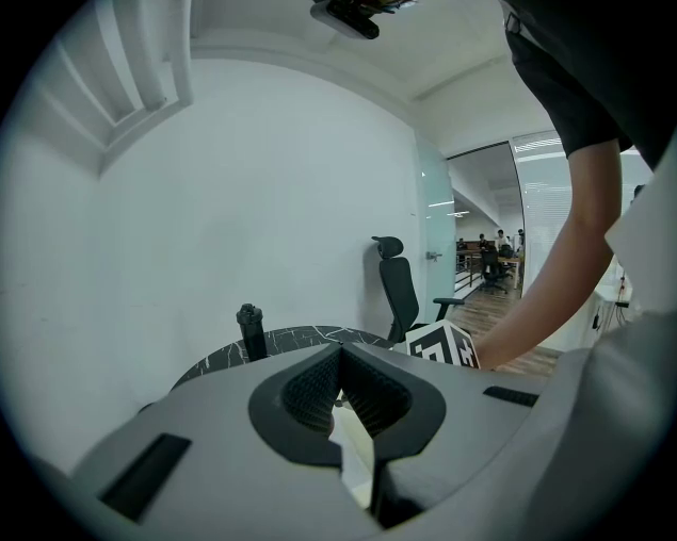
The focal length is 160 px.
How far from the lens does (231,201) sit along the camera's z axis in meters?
0.73

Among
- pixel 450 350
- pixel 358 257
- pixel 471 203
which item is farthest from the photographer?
pixel 471 203

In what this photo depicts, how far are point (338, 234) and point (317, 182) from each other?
1.236ft

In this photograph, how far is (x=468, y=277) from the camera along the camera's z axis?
3708 mm

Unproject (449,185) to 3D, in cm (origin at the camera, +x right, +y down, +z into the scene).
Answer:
(165.4, -126.7, 194.6)

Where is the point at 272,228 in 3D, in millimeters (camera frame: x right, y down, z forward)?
(-375, -238, 860)

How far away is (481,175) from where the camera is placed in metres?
2.42

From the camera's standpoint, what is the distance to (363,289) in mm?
1238

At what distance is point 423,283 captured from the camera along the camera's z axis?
1690mm

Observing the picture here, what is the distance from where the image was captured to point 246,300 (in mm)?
821

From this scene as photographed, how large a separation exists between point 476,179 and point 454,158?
1.36m

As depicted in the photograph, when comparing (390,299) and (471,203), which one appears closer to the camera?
(390,299)

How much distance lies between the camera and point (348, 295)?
1.17 metres

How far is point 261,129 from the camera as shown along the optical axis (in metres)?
0.74

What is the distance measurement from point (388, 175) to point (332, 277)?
41.91 inches

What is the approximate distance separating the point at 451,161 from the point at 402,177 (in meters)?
1.65

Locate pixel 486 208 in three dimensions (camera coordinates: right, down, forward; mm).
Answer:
(4211, -1767, 3410)

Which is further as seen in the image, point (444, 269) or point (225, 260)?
point (444, 269)

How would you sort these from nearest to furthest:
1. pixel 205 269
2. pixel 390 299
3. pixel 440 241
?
pixel 205 269 → pixel 390 299 → pixel 440 241

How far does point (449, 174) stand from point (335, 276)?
2.52m

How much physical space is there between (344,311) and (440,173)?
2.26 meters

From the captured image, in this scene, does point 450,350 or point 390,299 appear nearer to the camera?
point 450,350

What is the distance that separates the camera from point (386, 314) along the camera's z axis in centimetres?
140.6
